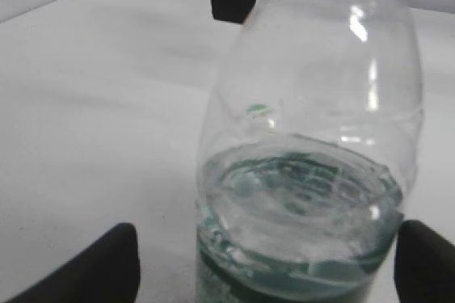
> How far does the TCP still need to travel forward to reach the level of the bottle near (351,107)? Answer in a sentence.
That'd be 0.214 metres.
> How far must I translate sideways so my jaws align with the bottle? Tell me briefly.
Probably 0.072 metres right.
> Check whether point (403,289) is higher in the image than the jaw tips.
No.
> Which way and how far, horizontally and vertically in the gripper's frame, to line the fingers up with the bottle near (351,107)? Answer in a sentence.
Move 0.072 metres right and 0.021 metres down.
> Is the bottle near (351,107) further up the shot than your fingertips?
Yes.
